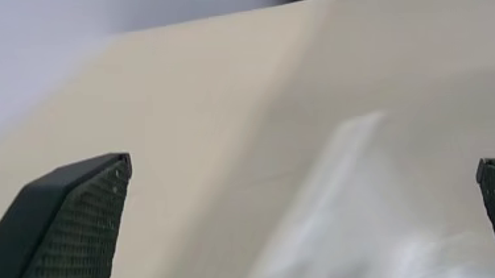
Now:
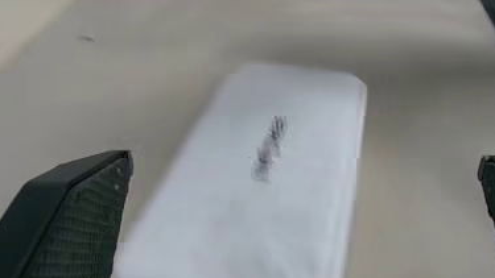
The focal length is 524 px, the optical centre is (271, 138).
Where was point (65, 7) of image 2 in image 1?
[253, 137]
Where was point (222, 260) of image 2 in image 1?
out of view
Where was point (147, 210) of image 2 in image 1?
out of view
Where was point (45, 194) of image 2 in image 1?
on the gripper
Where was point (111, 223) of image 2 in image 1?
on the gripper
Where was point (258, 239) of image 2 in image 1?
out of view
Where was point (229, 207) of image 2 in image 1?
out of view
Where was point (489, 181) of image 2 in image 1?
on the gripper
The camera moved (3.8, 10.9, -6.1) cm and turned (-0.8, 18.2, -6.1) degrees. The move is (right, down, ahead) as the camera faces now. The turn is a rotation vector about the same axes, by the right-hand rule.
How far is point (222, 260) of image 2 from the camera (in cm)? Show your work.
Same point in image 1: out of view, so can't triangulate
Depth ≈ 20.2 cm
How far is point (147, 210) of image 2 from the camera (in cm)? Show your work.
Same point in image 1: out of view, so can't triangulate
Depth ≈ 22.6 cm
